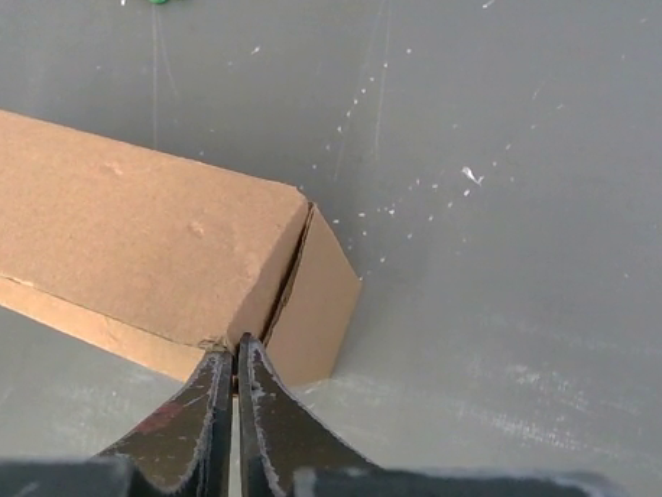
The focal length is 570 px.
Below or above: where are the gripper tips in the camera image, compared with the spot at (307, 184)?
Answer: The gripper tips appear below the spot at (307, 184) in the camera image.
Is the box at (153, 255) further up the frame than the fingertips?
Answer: Yes.
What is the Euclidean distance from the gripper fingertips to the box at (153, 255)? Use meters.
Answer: The box at (153, 255) sits 0.042 m from the gripper's fingertips.
